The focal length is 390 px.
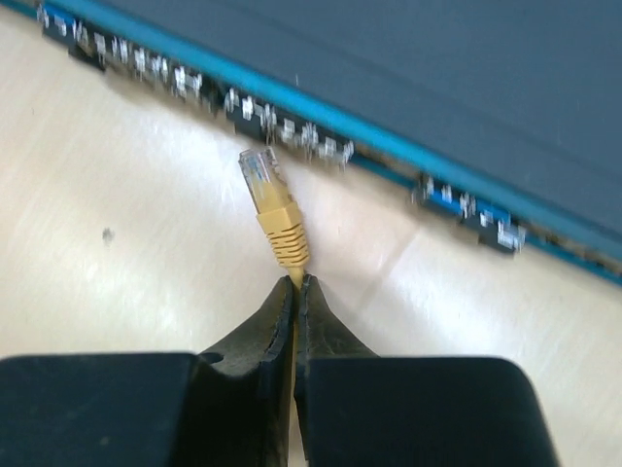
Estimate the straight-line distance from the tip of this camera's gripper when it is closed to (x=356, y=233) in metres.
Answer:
0.030

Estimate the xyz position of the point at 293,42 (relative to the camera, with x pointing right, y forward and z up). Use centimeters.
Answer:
(-0.6, 10.7, 5.4)

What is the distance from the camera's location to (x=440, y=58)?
0.352ft

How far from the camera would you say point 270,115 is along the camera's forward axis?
0.115 meters

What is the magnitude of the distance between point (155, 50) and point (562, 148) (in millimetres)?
121

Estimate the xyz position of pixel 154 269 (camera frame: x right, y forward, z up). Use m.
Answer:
(-0.061, 0.147, -0.013)

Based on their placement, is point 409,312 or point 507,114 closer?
point 507,114

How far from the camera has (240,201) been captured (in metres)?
0.148

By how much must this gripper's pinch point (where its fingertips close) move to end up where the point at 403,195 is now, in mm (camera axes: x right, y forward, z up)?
(41, 1, 35)

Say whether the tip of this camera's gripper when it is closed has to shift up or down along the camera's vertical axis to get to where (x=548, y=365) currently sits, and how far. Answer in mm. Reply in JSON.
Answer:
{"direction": "down", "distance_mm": 32}

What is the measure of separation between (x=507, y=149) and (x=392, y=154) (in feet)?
0.107

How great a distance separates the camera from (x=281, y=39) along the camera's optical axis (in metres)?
0.107

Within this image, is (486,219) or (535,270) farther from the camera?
(535,270)

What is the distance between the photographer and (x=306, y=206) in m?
0.149

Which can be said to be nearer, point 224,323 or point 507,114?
point 507,114

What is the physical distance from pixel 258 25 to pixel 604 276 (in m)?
0.152

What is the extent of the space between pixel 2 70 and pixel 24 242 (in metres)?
0.067

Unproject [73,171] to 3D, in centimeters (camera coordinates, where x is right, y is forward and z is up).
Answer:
(-9.3, 14.7, 2.5)

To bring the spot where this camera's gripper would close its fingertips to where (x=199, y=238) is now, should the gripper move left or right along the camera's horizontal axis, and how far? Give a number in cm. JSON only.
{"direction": "left", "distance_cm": 3.8}

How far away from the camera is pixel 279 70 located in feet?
0.351

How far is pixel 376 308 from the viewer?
149 mm

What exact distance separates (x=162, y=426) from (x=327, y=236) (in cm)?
12.1

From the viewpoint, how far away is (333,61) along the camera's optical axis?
4.21 inches

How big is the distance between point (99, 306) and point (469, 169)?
140 millimetres

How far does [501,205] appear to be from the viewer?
0.366 ft
